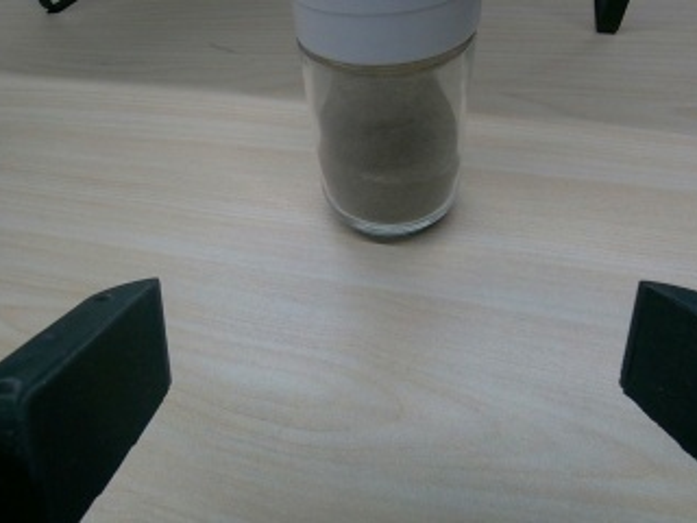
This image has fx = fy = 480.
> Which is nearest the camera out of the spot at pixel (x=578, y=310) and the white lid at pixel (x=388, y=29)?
the white lid at pixel (x=388, y=29)
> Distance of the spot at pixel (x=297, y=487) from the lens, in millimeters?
approximately 139 mm
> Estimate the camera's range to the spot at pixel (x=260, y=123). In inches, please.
approximately 10.6 in
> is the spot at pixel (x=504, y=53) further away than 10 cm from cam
yes
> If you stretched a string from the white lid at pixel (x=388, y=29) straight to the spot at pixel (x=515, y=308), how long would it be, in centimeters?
approximately 10.5 cm
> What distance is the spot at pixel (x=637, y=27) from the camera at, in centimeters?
approximately 30.6 cm
